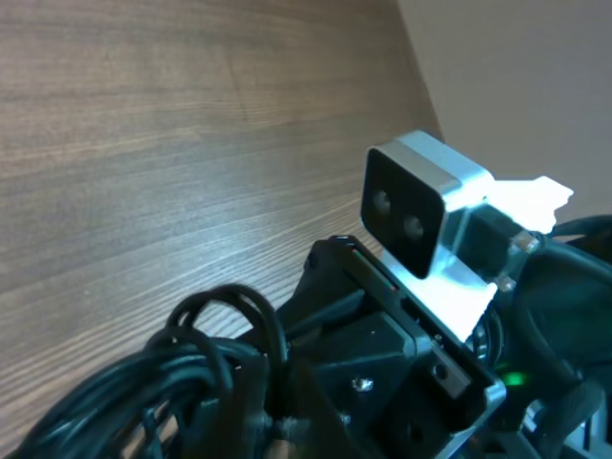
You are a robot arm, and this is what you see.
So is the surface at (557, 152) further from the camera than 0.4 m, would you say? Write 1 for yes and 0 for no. 1
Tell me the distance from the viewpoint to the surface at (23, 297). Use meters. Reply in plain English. The depth of the surface at (23, 297) is 0.277 m.
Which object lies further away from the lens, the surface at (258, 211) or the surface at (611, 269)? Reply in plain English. Seen from the camera, of the surface at (258, 211) and the surface at (611, 269) the further one is the surface at (258, 211).
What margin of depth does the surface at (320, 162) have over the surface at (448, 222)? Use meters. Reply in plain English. Compared with the surface at (448, 222), the surface at (320, 162) is farther from the lens by 0.398 m.
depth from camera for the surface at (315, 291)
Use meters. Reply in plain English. In this image, the depth of the surface at (315, 291) is roughly 0.166 m.
